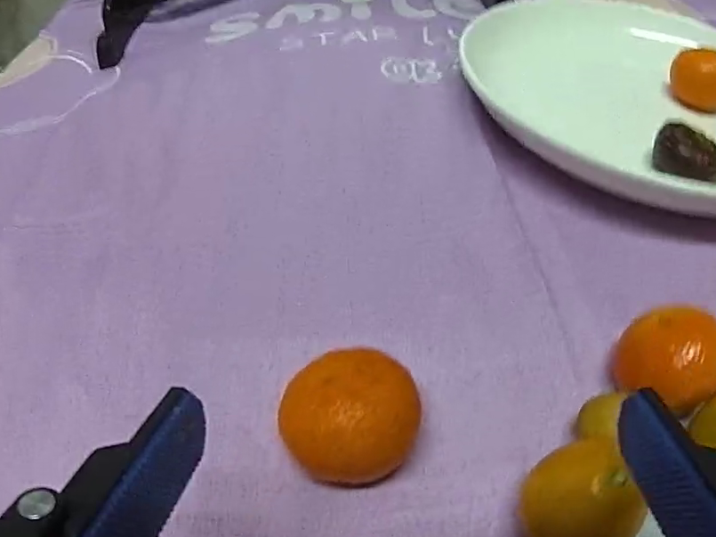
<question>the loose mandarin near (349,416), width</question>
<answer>1.7 inches</answer>
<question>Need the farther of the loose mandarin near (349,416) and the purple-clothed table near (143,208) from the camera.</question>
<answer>the purple-clothed table</answer>
